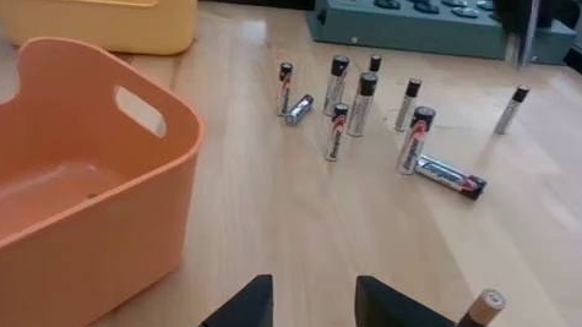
- Gust hitting the orange tray @ column 38, row 187 on its outward-facing side: would it move right or left in the photo?
- right
- Because of the orange tray @ column 38, row 187, which side of the frame is the safe lane, right or left?
- right
- If a scanner swept across the photo starting from its right edge, which would it reach first, the copper-and-black battery @ column 286, row 69 or the small battery @ column 425, row 113?
- the small battery
- After turning this image a quarter turn clockwise, is the small battery @ column 425, row 113 below or above the copper-and-black battery @ column 286, row 69?
- below
